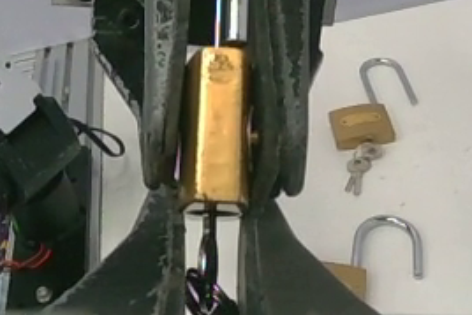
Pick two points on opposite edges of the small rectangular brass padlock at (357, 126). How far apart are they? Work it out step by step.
Actual size ≈ 5.7 cm
Endpoints: (331, 131), (390, 121)
Size in pixels = sqrt((390 - 331)^2 + (131 - 121)^2) = 60 px
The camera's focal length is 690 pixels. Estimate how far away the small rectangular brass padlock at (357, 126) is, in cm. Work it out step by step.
Depth = focal length * actual size / size in pixels = 690 * 5.7 / 60 = 65.5 cm
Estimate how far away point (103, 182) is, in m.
0.686
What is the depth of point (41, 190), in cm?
58.6
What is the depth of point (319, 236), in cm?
59.0
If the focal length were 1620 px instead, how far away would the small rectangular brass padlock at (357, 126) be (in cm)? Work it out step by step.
Depth = focal length * actual size / size in pixels = 1620 * 5.7 / 60 = 153.9 cm
